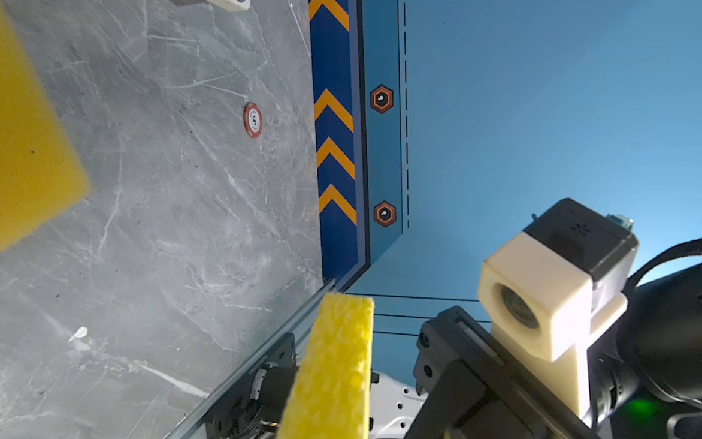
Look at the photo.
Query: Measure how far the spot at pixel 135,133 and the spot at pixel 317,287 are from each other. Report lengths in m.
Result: 0.433
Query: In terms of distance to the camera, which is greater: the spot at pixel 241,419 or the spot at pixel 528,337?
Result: spot at pixel 241,419
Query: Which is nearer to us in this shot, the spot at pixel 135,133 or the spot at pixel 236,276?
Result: spot at pixel 135,133
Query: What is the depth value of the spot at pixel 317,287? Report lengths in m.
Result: 0.711
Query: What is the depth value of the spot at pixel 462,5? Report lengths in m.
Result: 0.666
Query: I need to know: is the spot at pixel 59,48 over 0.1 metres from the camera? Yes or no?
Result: Yes
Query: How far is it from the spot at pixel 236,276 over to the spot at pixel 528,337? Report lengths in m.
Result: 0.382
